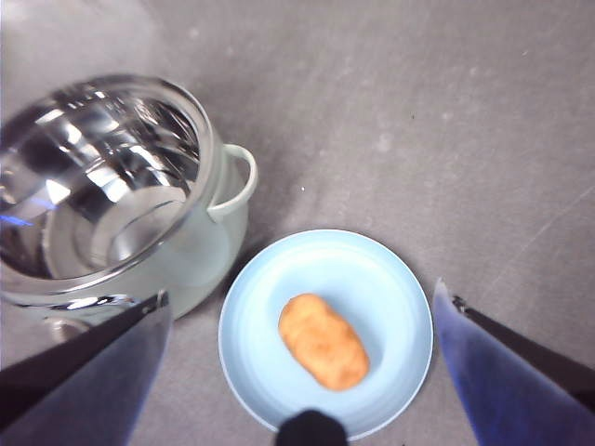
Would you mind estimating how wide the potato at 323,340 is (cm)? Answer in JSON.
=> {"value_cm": 5.3}
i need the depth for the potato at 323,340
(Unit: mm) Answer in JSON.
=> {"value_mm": 354}
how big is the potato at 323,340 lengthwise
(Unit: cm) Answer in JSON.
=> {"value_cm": 9.1}
